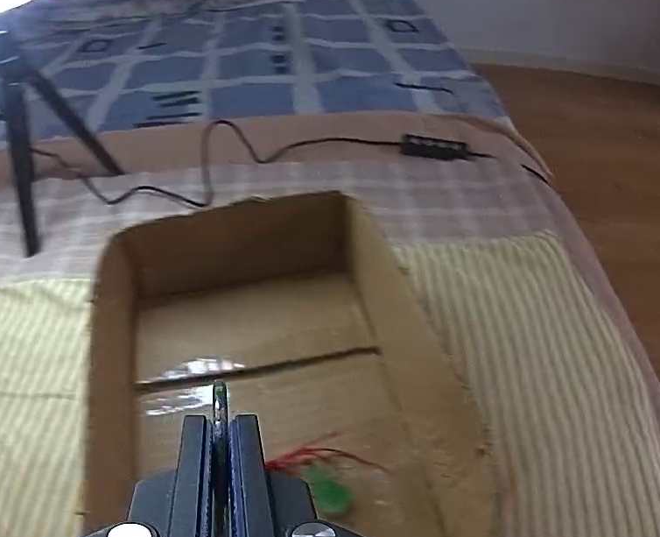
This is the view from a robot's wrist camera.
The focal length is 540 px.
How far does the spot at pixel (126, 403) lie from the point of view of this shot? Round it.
Estimated at 29 cm.
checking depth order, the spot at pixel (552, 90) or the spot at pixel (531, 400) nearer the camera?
The spot at pixel (531, 400) is closest.
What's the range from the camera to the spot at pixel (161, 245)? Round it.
I'd say 35 cm.
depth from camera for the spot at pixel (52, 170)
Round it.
Somewhere near 52 cm.
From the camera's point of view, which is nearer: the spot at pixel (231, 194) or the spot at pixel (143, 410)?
The spot at pixel (143, 410) is nearer the lens.
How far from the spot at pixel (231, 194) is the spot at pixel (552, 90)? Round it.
138 cm
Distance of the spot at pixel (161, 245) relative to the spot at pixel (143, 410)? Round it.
11 cm or so.
